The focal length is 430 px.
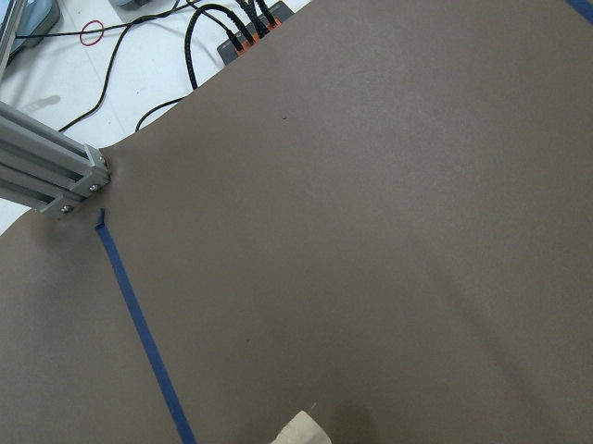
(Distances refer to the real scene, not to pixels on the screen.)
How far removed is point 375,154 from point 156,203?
0.188 meters

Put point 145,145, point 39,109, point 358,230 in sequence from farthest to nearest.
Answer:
point 39,109 > point 145,145 > point 358,230

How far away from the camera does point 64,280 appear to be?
1.234 feet

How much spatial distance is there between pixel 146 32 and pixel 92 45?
0.090 metres

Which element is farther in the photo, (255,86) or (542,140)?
(255,86)

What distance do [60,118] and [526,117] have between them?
1.840 feet

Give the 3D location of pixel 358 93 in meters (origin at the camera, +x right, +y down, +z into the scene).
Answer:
(0.047, -0.099, 0.335)

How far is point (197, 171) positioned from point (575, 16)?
30.4 cm

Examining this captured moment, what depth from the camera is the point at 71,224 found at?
387 millimetres

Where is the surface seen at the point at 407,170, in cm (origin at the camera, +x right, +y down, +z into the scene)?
(7.9, -3.6, 30.8)

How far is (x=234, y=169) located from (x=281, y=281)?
4.00 inches

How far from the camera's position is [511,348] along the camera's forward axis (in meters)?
0.261

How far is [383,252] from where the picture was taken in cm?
29.9

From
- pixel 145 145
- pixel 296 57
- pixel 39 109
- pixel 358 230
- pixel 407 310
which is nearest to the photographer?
pixel 407 310

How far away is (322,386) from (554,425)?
138mm

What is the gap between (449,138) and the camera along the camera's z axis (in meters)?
0.305

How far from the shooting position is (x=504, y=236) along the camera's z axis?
278 millimetres

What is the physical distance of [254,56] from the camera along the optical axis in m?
0.373

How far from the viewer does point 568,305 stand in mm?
257

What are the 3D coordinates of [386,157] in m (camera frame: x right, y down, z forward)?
(0.066, -0.046, 0.315)

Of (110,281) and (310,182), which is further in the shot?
(110,281)

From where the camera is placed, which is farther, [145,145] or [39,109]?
[39,109]

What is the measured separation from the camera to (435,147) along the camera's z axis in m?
0.306
